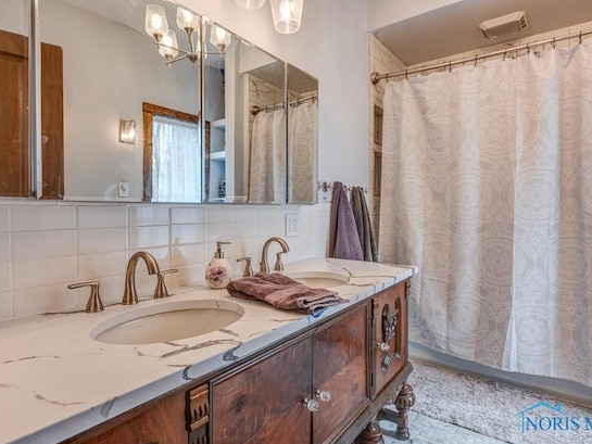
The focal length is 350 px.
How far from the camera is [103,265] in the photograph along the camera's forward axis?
1.00m

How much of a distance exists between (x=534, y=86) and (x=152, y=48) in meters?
1.92

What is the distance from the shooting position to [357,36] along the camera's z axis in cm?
225

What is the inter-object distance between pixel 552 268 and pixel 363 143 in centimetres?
126

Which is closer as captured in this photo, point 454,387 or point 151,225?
point 151,225

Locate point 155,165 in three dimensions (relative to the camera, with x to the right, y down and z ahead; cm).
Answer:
(-44, -18, 110)

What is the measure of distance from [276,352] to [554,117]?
194cm

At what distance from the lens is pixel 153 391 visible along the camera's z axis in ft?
1.81

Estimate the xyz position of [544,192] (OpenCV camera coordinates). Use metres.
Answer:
(1.30, -0.15, 1.88)

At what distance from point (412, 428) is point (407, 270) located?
30.6 inches

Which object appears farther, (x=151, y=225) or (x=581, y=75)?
(x=581, y=75)

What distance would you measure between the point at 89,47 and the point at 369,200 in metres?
1.84

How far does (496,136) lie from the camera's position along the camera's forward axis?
6.66 ft

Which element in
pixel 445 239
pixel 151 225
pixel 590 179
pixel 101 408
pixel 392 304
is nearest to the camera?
pixel 101 408

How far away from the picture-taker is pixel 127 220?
3.46ft

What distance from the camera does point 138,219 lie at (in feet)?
3.55

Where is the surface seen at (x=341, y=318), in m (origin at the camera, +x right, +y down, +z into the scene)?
(0.13, 0.29, 1.06)

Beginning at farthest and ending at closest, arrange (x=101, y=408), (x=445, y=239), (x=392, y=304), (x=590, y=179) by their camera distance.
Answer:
(x=445, y=239)
(x=590, y=179)
(x=392, y=304)
(x=101, y=408)

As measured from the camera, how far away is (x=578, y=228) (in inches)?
72.2

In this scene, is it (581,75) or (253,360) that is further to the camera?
(581,75)

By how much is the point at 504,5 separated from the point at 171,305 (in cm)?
240

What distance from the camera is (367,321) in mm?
1206

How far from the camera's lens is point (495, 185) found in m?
2.03
